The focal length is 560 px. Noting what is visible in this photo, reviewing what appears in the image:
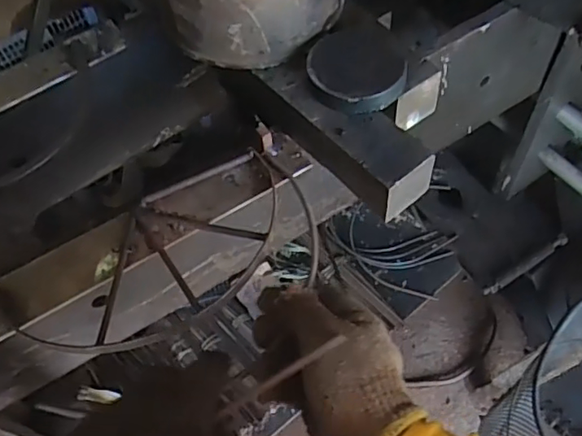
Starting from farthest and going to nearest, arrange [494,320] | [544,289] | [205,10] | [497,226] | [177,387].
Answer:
[494,320], [544,289], [497,226], [205,10], [177,387]

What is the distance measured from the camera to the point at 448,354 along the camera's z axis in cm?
131.2

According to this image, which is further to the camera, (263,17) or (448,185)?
(448,185)

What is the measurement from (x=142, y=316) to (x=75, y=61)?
25.9 cm

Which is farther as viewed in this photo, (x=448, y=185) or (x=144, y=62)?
(x=448, y=185)

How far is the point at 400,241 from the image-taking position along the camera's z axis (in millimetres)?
1062

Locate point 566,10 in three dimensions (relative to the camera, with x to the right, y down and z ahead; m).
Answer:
(0.267, -0.202, 0.529)

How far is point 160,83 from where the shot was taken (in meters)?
0.701

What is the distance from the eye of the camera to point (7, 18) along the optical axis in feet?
5.515

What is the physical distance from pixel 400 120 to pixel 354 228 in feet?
1.964

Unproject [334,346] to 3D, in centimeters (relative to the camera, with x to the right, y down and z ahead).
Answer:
(2.7, 8.0, 34.6)

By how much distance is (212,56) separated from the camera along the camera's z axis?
474 mm

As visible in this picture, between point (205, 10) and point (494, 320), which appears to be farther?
point (494, 320)

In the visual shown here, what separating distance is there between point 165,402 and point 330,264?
2.403ft

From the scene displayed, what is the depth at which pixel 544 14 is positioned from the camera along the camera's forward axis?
0.542 meters

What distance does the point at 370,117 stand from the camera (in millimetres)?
442

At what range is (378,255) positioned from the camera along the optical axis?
1.044m

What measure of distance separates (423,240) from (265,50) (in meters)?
0.674

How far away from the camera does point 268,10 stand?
0.436 metres

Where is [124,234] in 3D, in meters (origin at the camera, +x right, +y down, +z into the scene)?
(-0.131, 0.013, 0.447)

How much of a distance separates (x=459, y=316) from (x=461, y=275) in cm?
10.5

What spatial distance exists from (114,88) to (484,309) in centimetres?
103.9

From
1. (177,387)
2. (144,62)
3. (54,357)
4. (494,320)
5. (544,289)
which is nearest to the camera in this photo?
(177,387)
